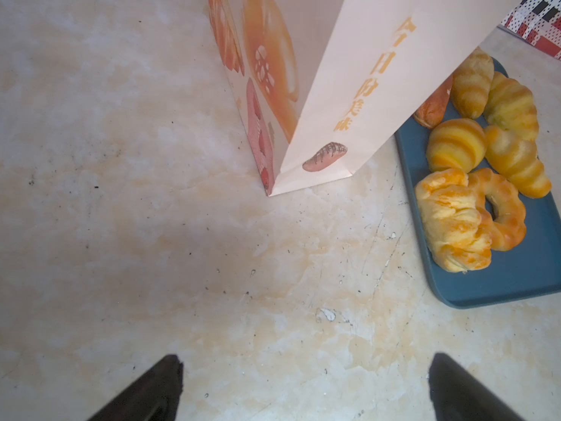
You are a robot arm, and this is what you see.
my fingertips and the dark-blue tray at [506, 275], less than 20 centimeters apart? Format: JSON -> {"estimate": false}
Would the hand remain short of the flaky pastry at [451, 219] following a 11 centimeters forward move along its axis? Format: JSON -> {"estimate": true}
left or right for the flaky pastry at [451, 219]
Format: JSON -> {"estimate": "right"}
